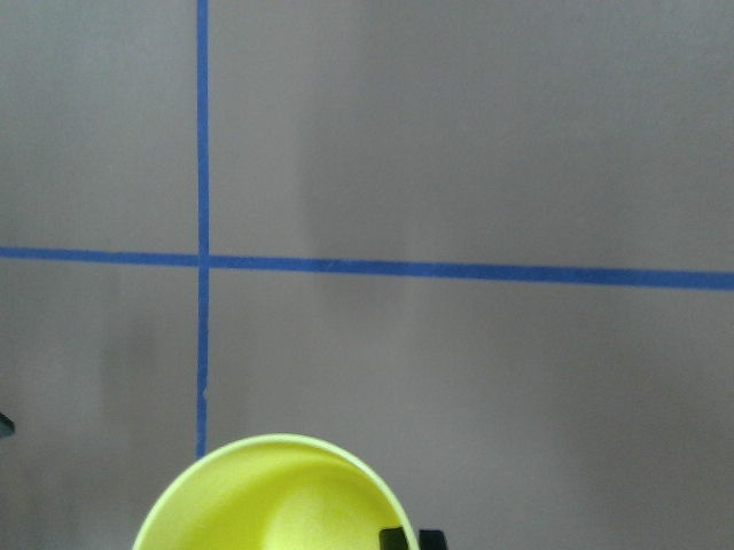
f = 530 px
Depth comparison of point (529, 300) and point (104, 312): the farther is point (104, 312).
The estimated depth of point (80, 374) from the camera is 47 centimetres.
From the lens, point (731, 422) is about 31 centimetres away.
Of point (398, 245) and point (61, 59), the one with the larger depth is point (61, 59).
